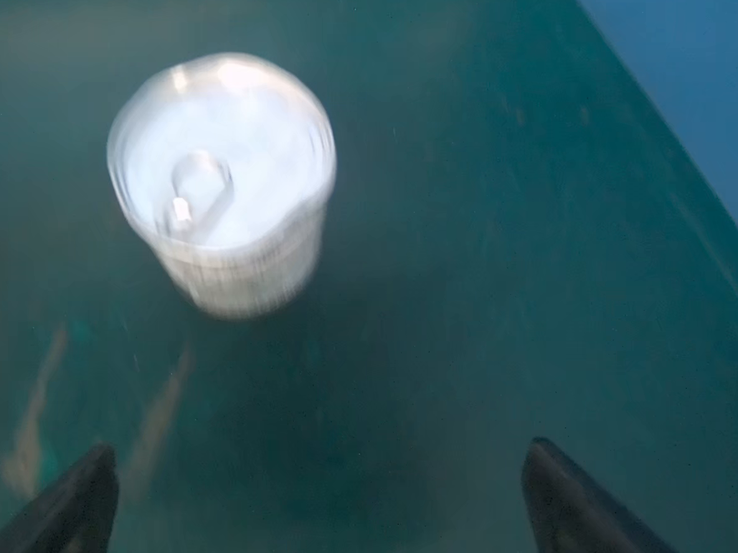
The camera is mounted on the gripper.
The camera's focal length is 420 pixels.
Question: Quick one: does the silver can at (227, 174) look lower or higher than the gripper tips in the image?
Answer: higher

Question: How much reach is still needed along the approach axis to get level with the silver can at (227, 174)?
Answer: around 8.0 cm

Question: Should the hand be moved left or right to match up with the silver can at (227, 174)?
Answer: left

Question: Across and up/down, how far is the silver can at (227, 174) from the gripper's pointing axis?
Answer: left: 2.7 cm; up: 3.8 cm

